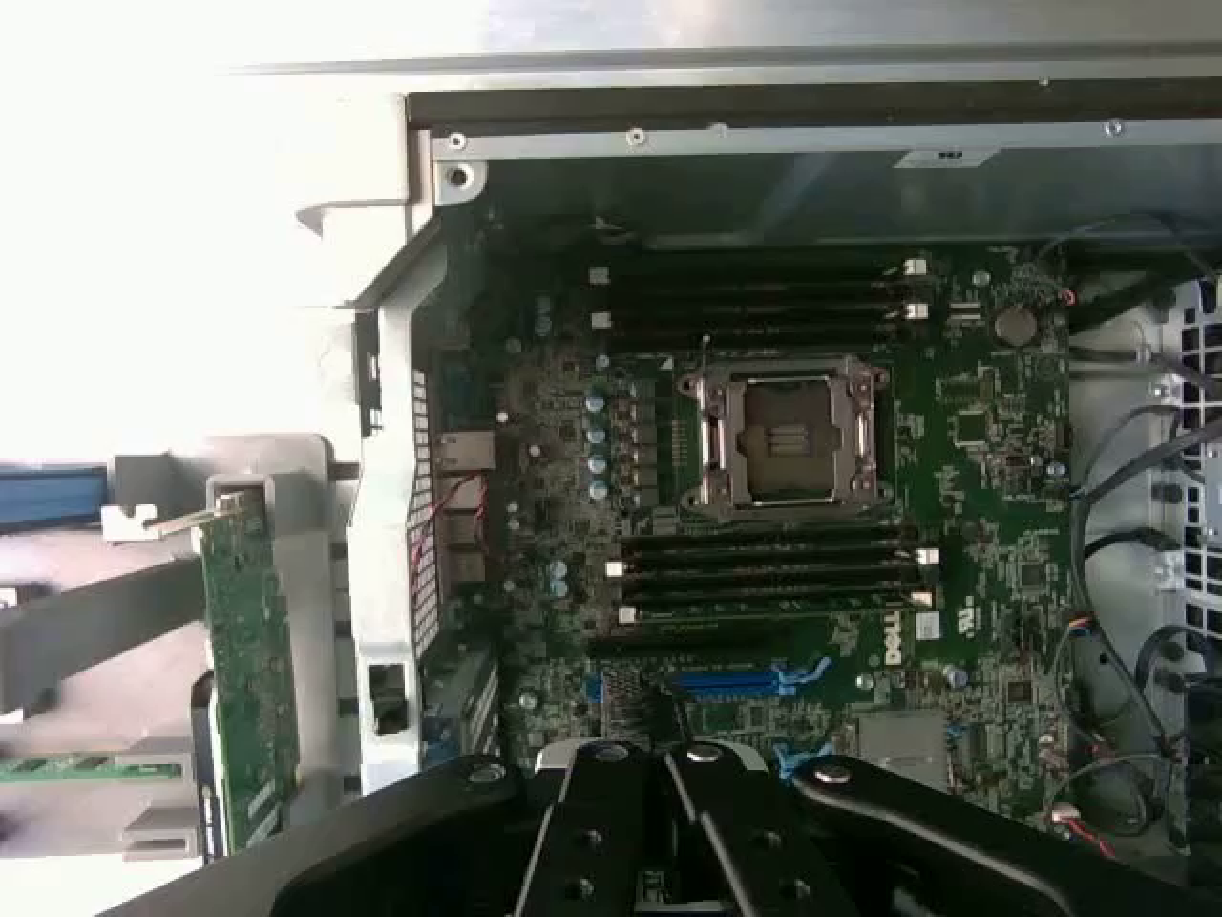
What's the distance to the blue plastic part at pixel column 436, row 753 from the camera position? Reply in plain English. Roughly 24.6 centimeters from the viewpoint.
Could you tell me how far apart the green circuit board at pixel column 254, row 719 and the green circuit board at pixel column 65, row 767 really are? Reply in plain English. approx 11.5 centimeters
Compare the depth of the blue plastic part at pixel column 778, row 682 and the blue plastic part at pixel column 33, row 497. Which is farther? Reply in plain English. The more distant is the blue plastic part at pixel column 778, row 682.
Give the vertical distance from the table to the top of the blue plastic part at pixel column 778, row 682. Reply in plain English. Its top is 2.5 centimeters up.
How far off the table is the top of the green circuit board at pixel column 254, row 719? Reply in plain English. Its top is 7.9 centimeters up.
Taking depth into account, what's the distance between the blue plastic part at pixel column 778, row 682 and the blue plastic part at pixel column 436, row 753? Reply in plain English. The distance is about 17.7 centimeters.
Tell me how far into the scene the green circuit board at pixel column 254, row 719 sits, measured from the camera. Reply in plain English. I'd say 31.9 centimeters.
